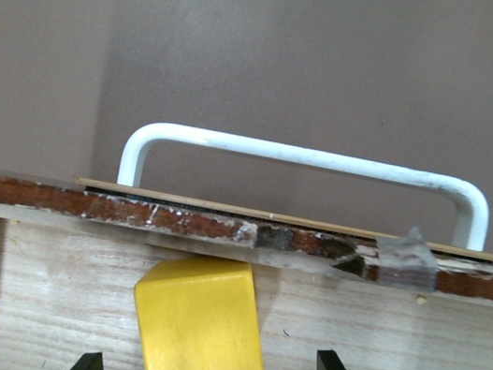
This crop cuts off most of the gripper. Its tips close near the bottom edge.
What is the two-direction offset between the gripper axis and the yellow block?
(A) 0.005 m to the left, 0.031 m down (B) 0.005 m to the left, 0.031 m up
B
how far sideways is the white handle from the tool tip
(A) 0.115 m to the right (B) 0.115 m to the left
A
